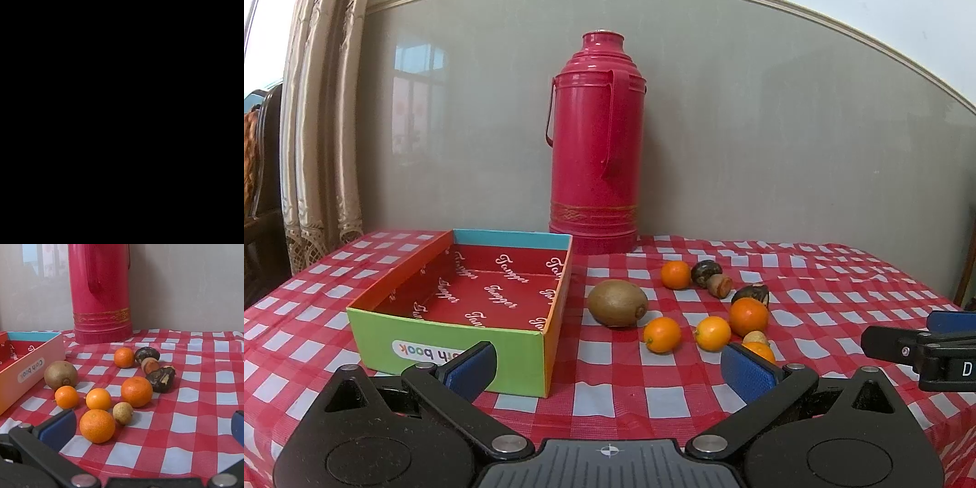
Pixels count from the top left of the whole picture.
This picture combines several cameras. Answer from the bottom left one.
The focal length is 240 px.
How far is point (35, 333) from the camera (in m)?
0.485
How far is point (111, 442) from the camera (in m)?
0.257
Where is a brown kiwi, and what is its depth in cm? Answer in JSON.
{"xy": [60, 375], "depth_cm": 34.9}
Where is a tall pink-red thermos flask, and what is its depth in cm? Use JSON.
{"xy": [99, 270], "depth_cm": 49.5}
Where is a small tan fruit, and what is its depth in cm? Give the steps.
Position in the image: (122, 413)
Endpoints: (123, 401), (123, 425)
Apparent size = 425 − 401 = 24 px
True size ≈ 2.9 cm
Distance = focal length × true size / apparent size = 240 × 2.9 / 24 = 29.0 cm
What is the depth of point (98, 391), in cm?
30.7
